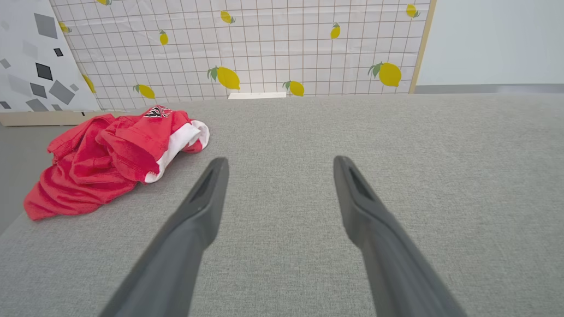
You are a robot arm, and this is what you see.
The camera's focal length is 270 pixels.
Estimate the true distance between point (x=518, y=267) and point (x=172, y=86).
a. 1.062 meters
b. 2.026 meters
a

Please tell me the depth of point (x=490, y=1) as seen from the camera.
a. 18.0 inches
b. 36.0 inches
b

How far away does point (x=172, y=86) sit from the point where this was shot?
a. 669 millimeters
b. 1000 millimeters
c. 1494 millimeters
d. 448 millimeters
b

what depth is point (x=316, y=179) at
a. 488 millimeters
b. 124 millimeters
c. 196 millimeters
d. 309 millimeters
d

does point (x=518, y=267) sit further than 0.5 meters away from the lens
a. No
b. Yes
a

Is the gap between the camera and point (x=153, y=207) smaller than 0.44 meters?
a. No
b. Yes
b

